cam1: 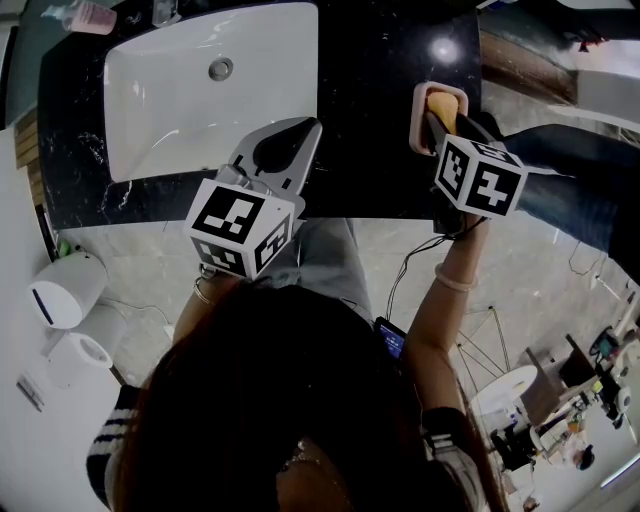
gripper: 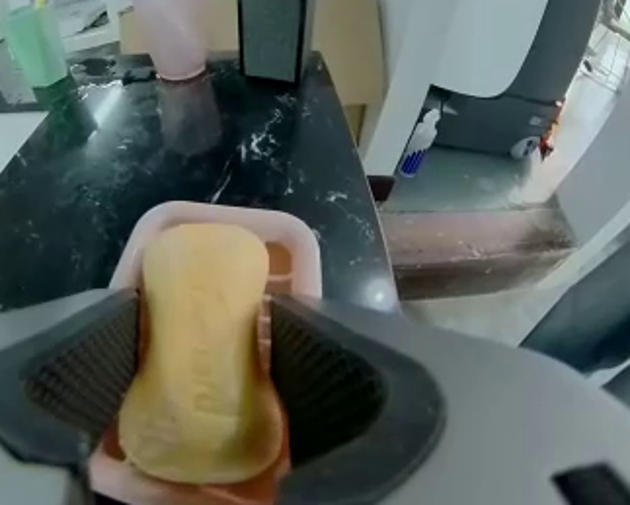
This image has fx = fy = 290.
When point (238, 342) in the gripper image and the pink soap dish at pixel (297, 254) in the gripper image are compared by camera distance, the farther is the pink soap dish at pixel (297, 254) in the gripper image.
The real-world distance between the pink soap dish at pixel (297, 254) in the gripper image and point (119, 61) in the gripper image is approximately thirty-two centimetres.
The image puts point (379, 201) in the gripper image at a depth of ninety-one centimetres.
